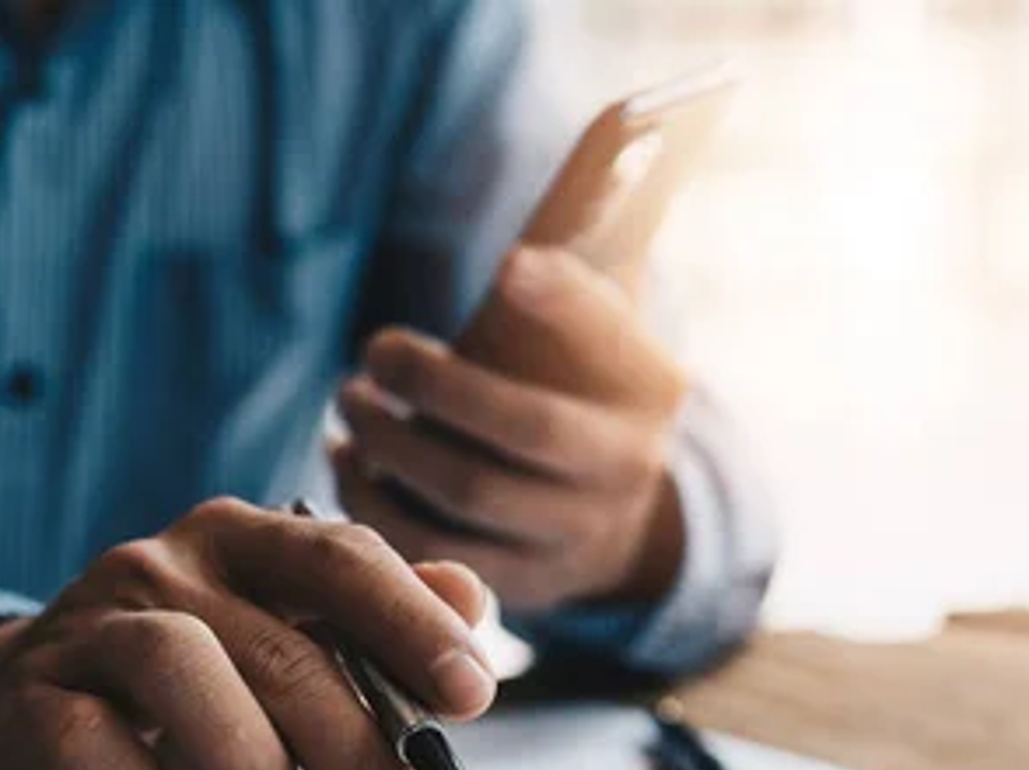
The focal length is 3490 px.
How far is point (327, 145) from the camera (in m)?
1.236
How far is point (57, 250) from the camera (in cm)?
119.2
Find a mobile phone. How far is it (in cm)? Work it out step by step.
Location: (610, 201)
Edges: (488, 365), (722, 64)
Apparent size = √((722 − 488)² + (365 − 64)²) = 381 px
Real size ≈ 9.9 cm
Depth = focal length × real size / apparent size = 3490 × 9.9 / 381 = 90.7 cm
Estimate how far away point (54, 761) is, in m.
0.727
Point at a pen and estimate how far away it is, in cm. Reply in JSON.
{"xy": [414, 736], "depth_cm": 69.9}
